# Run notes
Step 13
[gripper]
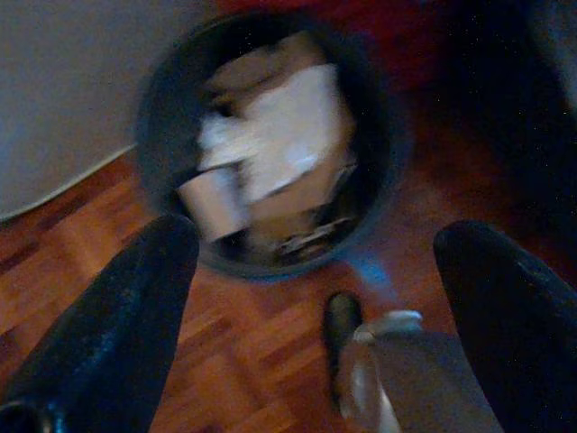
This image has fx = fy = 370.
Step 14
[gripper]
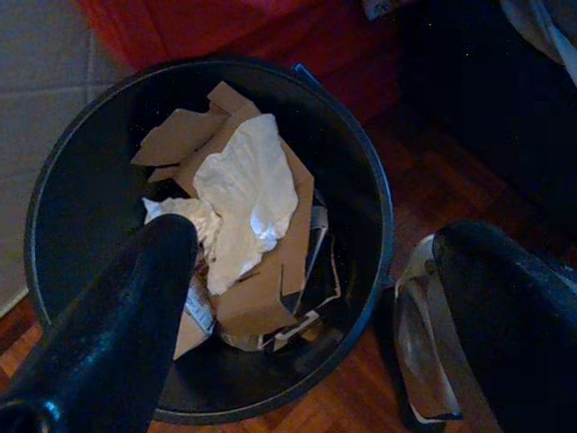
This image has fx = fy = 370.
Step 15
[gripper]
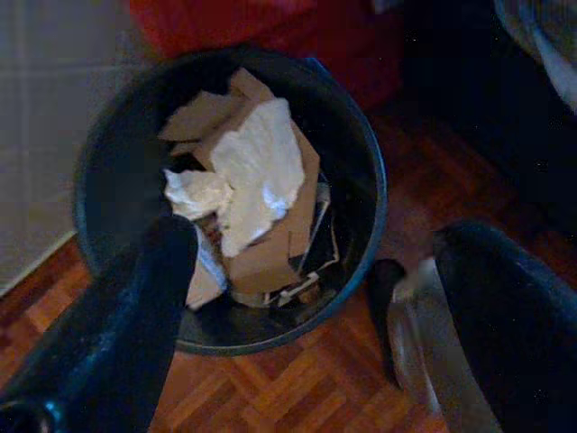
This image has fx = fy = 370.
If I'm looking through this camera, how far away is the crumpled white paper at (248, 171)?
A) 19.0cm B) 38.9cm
B)
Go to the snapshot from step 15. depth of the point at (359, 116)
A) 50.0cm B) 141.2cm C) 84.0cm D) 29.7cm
D)
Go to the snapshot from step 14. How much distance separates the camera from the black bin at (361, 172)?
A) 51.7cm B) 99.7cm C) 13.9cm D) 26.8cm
D)
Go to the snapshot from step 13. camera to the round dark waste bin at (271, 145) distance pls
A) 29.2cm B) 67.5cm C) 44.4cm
C)
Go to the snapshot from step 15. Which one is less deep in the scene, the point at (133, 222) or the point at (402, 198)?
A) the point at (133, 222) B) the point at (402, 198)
A)
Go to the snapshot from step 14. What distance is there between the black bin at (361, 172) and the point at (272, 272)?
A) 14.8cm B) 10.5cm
B)
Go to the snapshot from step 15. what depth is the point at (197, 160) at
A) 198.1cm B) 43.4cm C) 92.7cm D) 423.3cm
B)
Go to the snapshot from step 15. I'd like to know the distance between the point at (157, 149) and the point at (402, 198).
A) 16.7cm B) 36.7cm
B)
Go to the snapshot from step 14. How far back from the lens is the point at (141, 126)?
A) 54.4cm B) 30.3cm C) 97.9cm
B)
